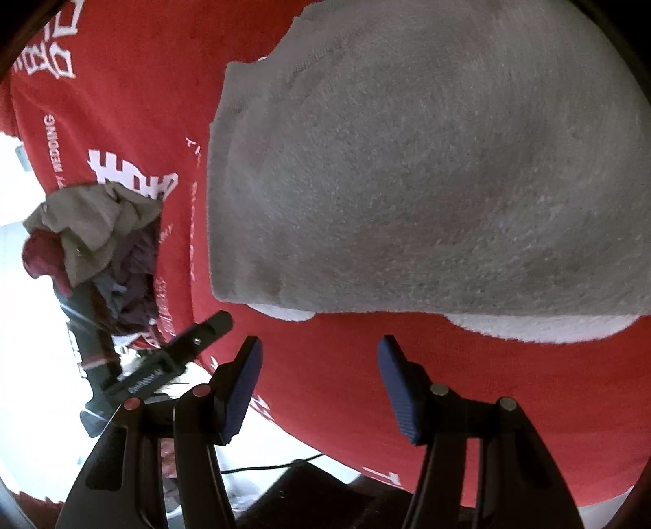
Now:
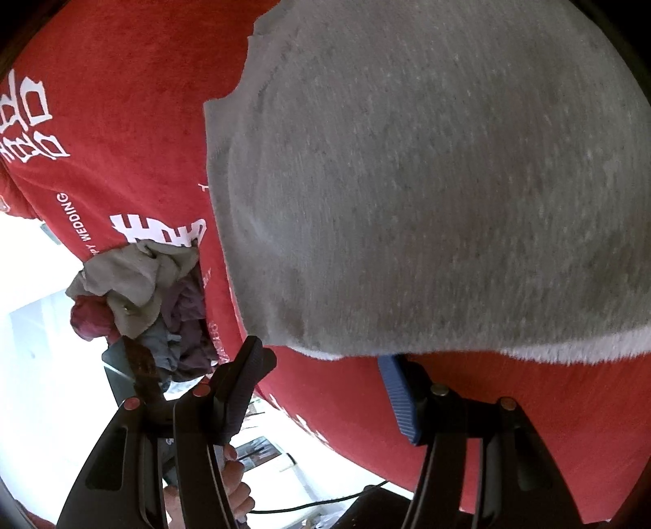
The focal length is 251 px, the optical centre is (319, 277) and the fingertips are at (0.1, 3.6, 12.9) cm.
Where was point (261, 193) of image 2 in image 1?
[270, 158]
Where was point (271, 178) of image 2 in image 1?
[286, 148]
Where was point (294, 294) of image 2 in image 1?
[276, 254]
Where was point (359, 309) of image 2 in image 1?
[347, 271]
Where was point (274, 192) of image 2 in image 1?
[286, 161]
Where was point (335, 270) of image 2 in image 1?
[326, 238]
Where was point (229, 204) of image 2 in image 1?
[226, 161]
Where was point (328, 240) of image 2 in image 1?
[327, 212]
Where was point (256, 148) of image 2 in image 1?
[276, 116]
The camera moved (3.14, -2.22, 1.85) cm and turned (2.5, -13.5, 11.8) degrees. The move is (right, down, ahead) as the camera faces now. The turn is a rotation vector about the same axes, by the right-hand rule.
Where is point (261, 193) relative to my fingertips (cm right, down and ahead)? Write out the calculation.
In image 1: (270, 158)
Lens distortion: small
Corrected for the turn = (270, 158) rotated by (-2.5, 13.5, -11.8) degrees = (309, 180)
Shift in x = 309 - 261 = 48 px
Pixels from centre = 309 - 319 = -10 px
Depth = (focal length * move right - pixels from centre * move ahead) / shift = (251 * 3.14 - (-10) * 1.85) / 48 = (788.14 - (-18.5)) / 48 = 806.64 / 48 = 16.8 cm
Right of the camera ≈ -4.1 cm
Down from the camera ≈ -5.9 cm
Offset = (right, down, depth) - fingertips = (-4.1, -5.9, 16.8) - (0.1, 3.6, 12.9) = (-4.2, -9.5, 3.9) cm
Would the fingertips close on that exact spot? no
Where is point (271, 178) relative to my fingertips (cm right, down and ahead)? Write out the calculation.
In image 1: (286, 148)
Lens distortion: large, but it has little effect on this depth
Corrected for the turn = (286, 148) rotated by (-2.5, 13.5, -11.8) degrees = (321, 166)
Shift in x = 321 - 271 = 50 px
Pixels from centre = 321 - 319 = 2 px
Depth = (focal length * move right - pixels from centre * move ahead) / shift = (251 * 3.14 - 2 * 1.85) / 50 = (788.14 - 3.7) / 50 = 784.44 / 50 = 15.7 cm
Right of the camera ≈ -3.2 cm
Down from the camera ≈ -6.6 cm
Offset = (right, down, depth) - fingertips = (-3.2, -6.6, 15.7) - (0.1, 3.6, 12.9) = (-3.3, -10.2, 2.8) cm
Would the fingertips close on that exact spot? no
